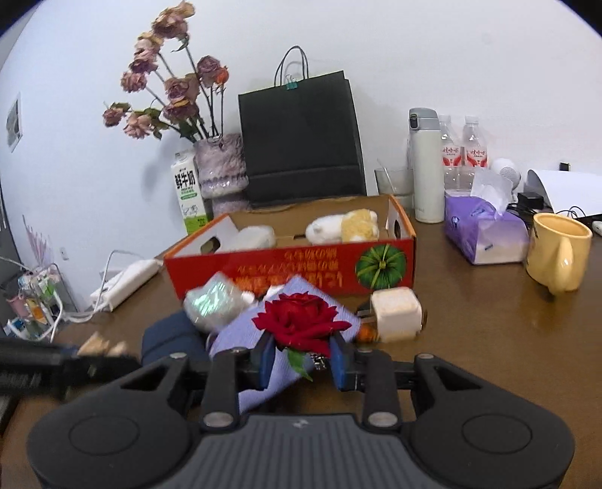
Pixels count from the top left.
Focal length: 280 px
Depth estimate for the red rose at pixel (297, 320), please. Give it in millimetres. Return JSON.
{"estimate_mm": 140}
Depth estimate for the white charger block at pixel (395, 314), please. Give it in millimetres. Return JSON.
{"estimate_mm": 237}
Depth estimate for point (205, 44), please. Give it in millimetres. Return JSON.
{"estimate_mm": 558}
